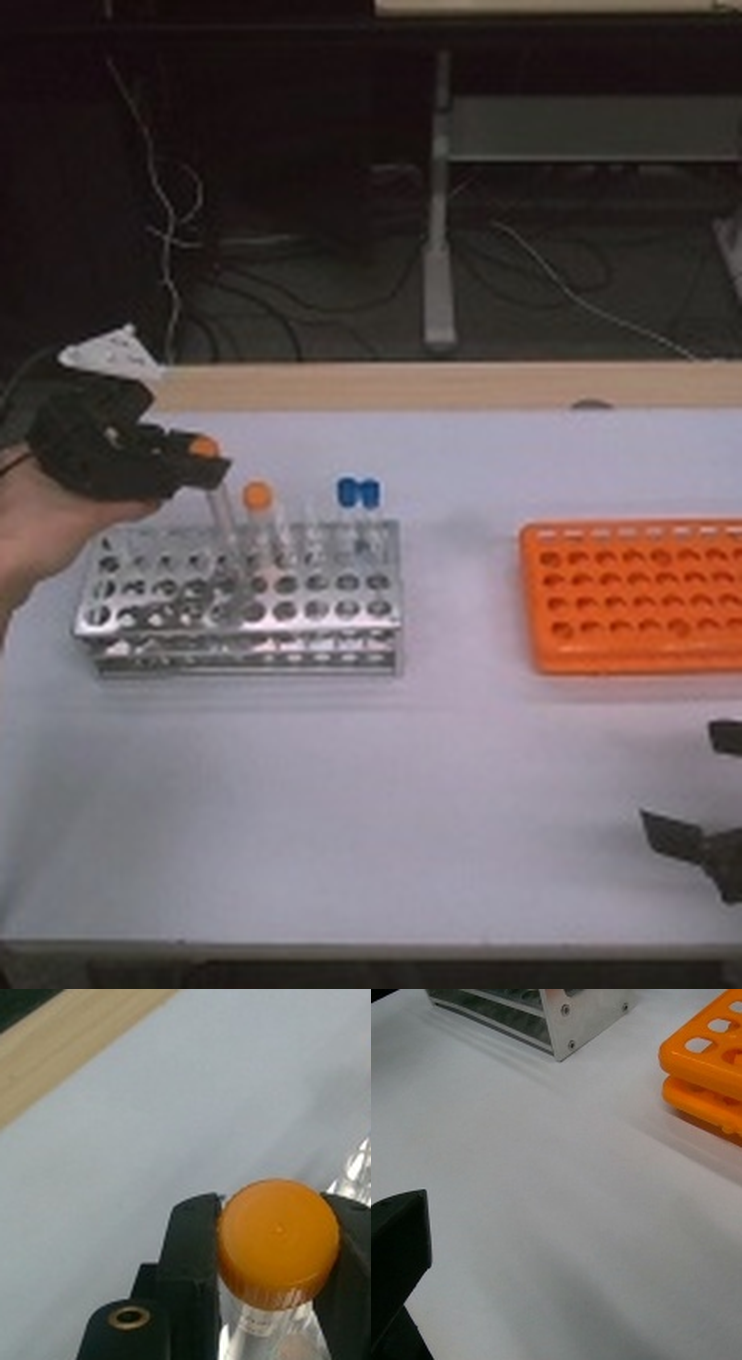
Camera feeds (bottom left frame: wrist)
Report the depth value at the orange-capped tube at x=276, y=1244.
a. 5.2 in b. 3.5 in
b.
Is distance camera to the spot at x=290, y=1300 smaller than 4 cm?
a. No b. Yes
a.
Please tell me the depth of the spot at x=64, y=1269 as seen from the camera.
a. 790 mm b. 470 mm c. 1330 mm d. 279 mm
d.
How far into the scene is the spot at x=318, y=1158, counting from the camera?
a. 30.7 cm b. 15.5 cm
a.
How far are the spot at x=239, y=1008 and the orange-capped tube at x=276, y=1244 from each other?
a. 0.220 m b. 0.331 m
b.
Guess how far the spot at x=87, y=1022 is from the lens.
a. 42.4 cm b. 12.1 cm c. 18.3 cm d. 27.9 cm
a.
